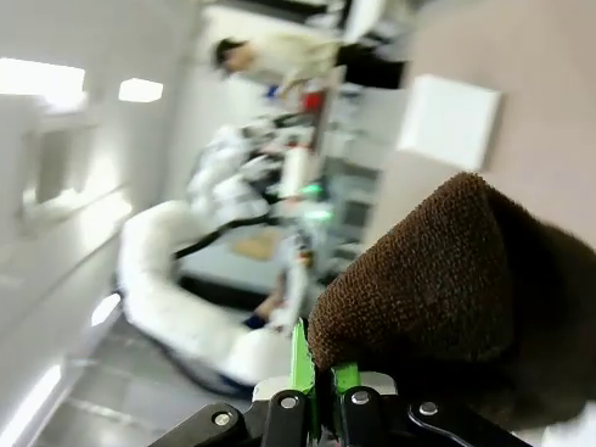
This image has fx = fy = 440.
estimated depth of pixel (106, 1): 260.4 cm
farther item, pixel (253, 202) vs pixel (588, 306): pixel (253, 202)
estimated depth of pixel (288, 387): 11.3 cm
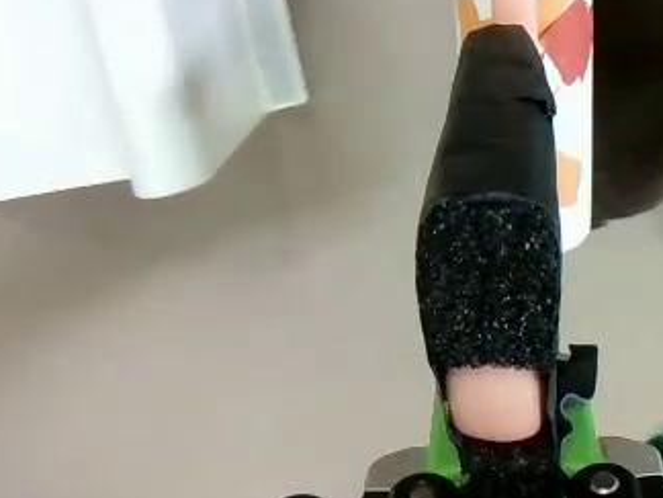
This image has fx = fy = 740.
estimated depth of pixel (524, 199): 8.7 cm
farther item, pixel (21, 226) vs pixel (522, 378): pixel (21, 226)
estimated depth of pixel (594, 492): 9.9 cm
